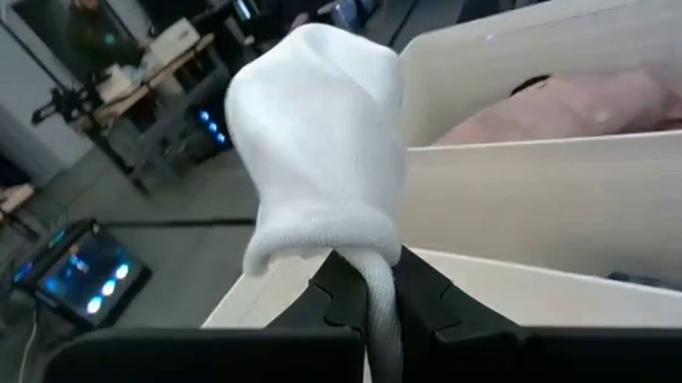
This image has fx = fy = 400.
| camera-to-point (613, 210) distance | 34.8 centimetres |
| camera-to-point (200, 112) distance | 336.1 centimetres |
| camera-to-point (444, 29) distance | 58.6 centimetres |
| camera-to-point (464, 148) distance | 36.4 centimetres |
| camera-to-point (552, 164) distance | 33.4 centimetres |
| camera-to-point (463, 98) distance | 64.3 centimetres |
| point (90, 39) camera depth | 273.1 centimetres |
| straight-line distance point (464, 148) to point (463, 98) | 31.2 centimetres |
